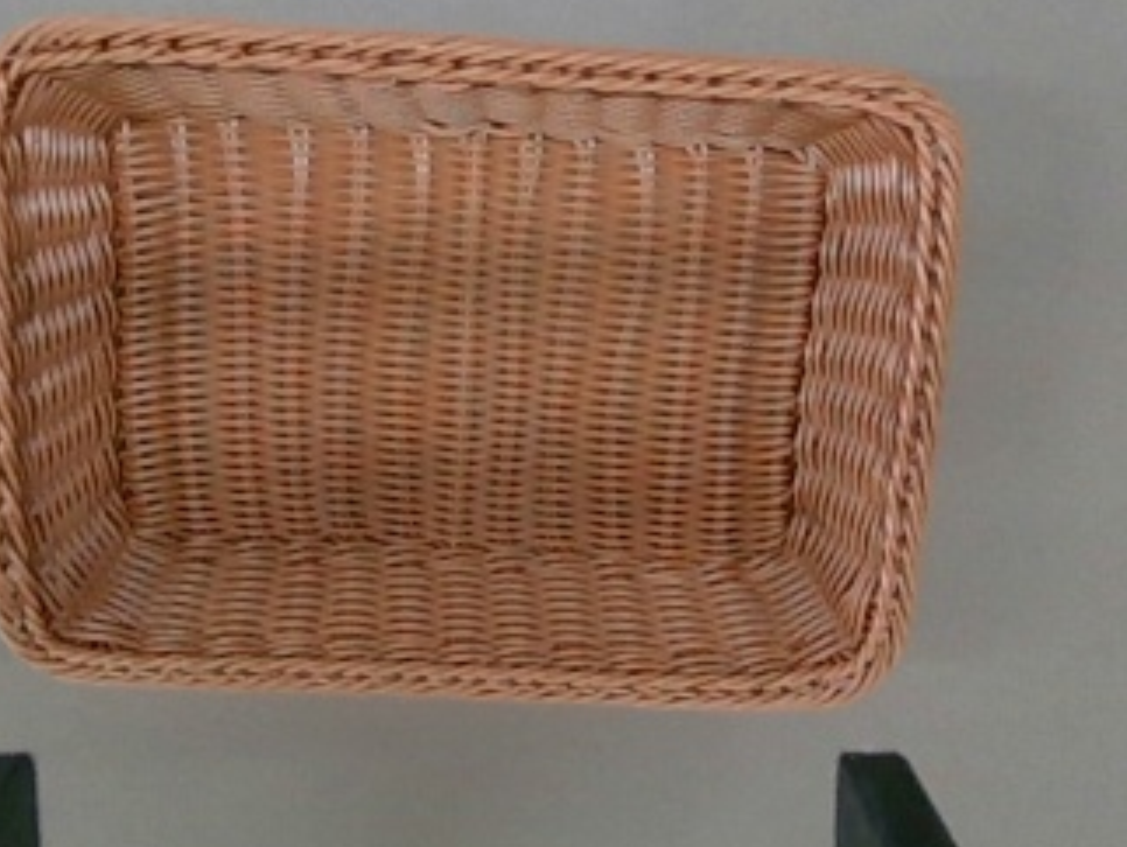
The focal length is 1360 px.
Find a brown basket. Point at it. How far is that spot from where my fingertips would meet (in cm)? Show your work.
Where the fingertips would meet: pixel (440, 783), depth ≈ 16.4 cm
Brown basket: pixel (446, 68), depth ≈ 45.8 cm
Forward = object depth − fingertip depth = 45.8 − 16.4 = 29.4 cm
Right of the fingertips ≈ -1.6 cm
Down from the fingertips ≈ -13.0 cm
Total distance = √(forward² + right² + down²) = √(29.4² + (-1.6)² + (-13.0)²) = 32.2 cm
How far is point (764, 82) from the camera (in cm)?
46.3
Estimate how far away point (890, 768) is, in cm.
14.3
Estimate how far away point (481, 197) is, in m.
0.523
